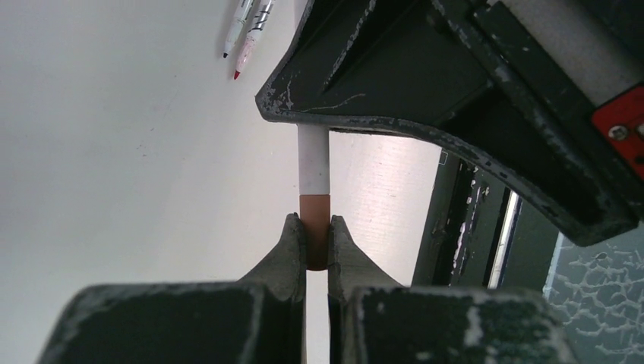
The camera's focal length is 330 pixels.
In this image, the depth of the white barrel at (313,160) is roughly 0.13 m.
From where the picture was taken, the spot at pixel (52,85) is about 0.24 m away.
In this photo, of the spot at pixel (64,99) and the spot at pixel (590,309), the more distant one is the spot at pixel (590,309).
